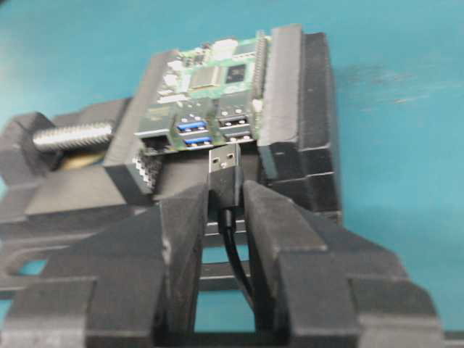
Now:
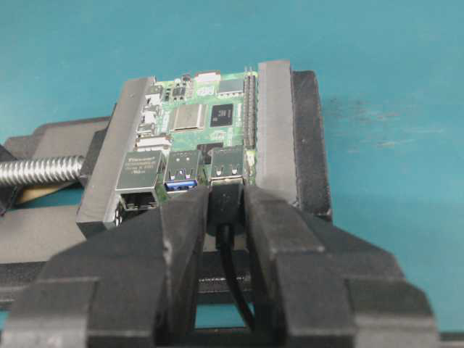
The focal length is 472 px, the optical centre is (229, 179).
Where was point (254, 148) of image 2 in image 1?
[261, 97]
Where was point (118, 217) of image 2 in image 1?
[139, 161]
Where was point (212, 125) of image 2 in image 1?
[226, 82]
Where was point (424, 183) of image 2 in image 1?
[436, 132]
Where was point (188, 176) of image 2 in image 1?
[198, 118]
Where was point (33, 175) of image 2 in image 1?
[72, 139]
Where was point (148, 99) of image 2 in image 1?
[171, 66]
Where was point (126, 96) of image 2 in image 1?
[152, 66]
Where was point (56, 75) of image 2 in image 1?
[98, 66]
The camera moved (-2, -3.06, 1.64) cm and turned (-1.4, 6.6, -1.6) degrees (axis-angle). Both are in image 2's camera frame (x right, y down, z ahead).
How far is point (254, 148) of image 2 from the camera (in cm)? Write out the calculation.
Same point in image 1: (261, 97)
Lens distortion: small
With the camera's turn undone = (261, 97) rotated by (1.4, -6.6, 1.6) degrees = (209, 85)
Shift in y = 85 - 148 = -63 px
Pixels from centre = 85 - 179 = -94 px
Depth = (focal length · move down - pixels from centre · move ahead) / shift = (472 · (-3.06) - (-94) · 1.64) / (-63) = (-1444.32 - (-154.16)) / (-63) = -1290.16 / (-63) = 20.5 cm
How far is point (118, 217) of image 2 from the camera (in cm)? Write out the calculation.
Same point in image 1: (139, 161)
Lens distortion: small
With the camera's turn undone = (139, 161) rotated by (1.4, -6.6, 1.6) degrees = (82, 145)
Shift in y = 145 - 217 = -72 px
Pixels from centre = 145 - 179 = -34 px
Depth = (focal length · move down - pixels from centre · move ahead) / shift = (472 · (-3.06) - (-34) · 1.64) / (-72) = (-1444.32 - (-55.76)) / (-72) = -1388.56 / (-72) = 19.3 cm
